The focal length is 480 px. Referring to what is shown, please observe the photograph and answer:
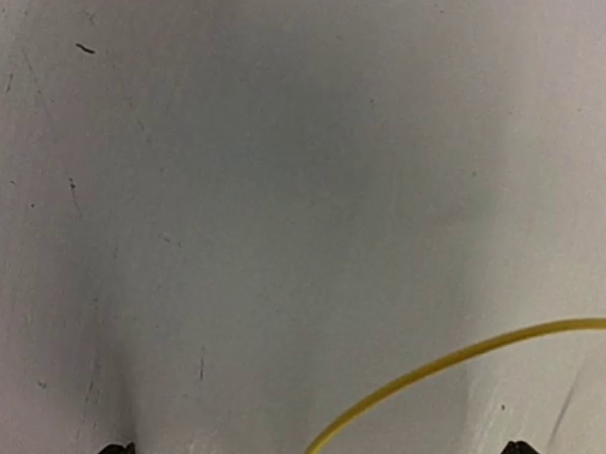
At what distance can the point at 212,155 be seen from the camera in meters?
0.095

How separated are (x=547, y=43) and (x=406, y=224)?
0.200 feet

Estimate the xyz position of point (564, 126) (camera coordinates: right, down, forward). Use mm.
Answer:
(66, -26, 109)

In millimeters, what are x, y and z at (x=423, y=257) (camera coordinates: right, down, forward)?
(27, 7, 105)

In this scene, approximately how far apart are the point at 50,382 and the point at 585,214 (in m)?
0.137

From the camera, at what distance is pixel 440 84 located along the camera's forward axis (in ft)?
0.335

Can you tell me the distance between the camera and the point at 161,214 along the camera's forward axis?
94 mm

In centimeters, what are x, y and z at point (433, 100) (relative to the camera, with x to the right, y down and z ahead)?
(2.9, -2.8, 10.2)

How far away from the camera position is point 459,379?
0.110 meters

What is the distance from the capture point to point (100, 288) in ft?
0.307

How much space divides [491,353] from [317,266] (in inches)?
1.99

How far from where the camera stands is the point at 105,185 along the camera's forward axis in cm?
9.2

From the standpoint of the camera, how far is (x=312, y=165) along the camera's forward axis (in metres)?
0.099

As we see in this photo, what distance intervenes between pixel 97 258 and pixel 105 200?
0.47 inches

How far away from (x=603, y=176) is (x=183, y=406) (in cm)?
12.1

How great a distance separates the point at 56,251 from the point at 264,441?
6.2 centimetres

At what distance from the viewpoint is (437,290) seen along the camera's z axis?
107 mm

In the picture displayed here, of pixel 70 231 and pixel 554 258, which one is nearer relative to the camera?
pixel 70 231

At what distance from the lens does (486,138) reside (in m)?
0.105
